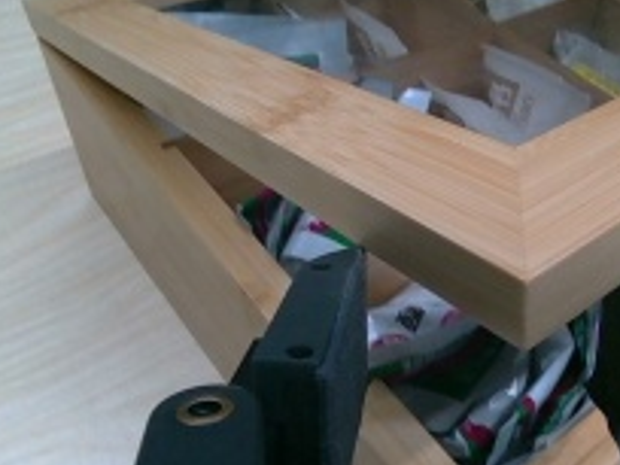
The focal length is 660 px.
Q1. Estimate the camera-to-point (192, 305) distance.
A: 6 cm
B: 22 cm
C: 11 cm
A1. B

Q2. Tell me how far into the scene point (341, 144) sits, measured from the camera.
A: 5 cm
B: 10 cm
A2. B

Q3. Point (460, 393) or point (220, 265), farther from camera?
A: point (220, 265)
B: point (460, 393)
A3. A

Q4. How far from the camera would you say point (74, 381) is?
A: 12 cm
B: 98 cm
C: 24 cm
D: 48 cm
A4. C

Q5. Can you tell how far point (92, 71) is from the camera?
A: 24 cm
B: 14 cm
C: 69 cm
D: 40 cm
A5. A

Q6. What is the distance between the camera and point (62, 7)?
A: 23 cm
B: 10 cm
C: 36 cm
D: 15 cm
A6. A

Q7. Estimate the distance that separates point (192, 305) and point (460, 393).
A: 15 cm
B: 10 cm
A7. B

